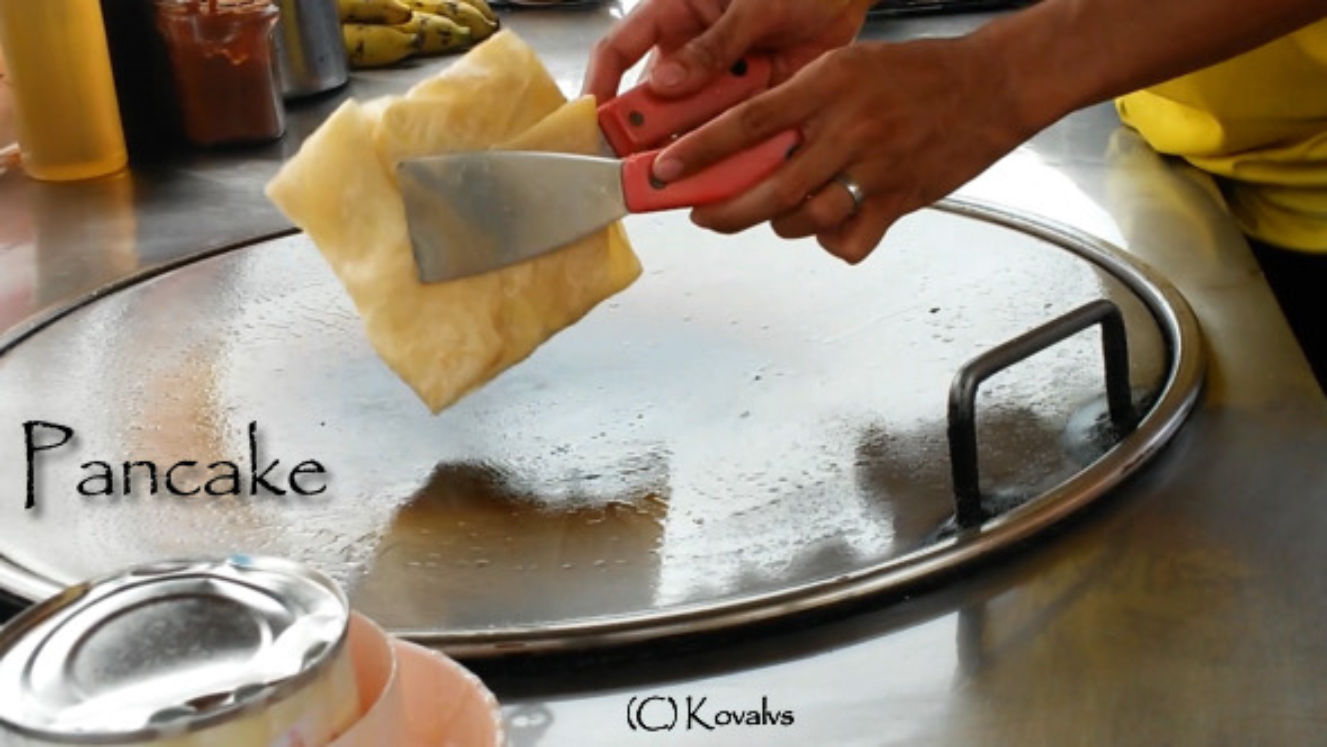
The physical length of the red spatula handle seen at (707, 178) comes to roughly 0.10 m.
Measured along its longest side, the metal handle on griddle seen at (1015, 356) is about 0.12 m.
